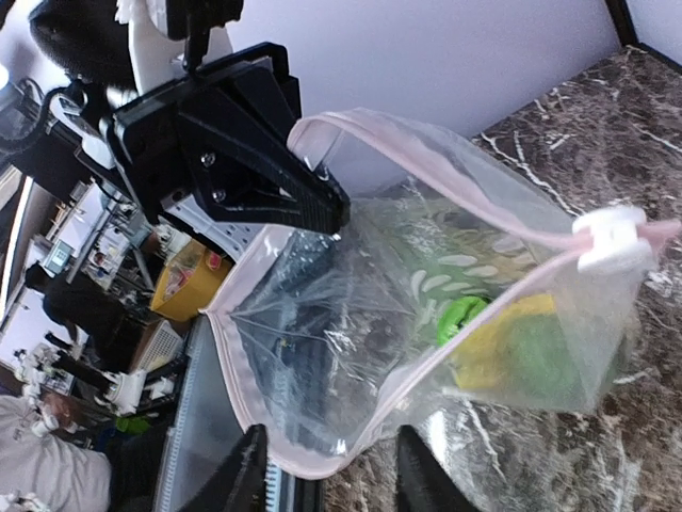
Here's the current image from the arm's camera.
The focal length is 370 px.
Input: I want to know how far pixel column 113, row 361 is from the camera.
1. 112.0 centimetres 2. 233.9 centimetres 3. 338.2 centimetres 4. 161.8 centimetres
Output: 2
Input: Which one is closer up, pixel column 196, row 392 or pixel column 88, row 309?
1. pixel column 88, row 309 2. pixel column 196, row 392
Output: 2
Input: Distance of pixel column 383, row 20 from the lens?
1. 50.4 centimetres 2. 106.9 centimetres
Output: 1
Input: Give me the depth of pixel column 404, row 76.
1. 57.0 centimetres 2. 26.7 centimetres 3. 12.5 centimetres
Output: 1
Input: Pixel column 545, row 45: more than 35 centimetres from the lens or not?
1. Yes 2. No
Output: 1
